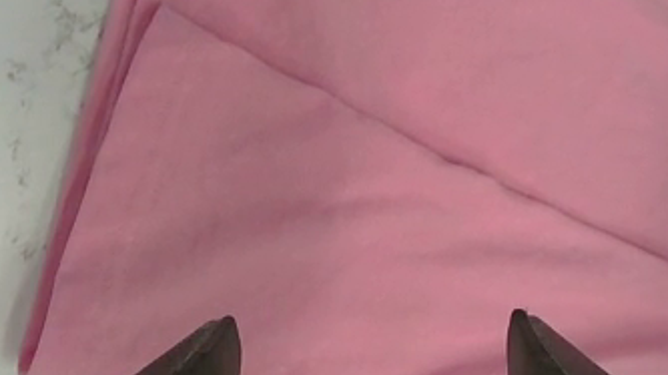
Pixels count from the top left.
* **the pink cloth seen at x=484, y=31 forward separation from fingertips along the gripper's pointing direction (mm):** 192
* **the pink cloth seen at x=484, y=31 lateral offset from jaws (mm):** 46 right
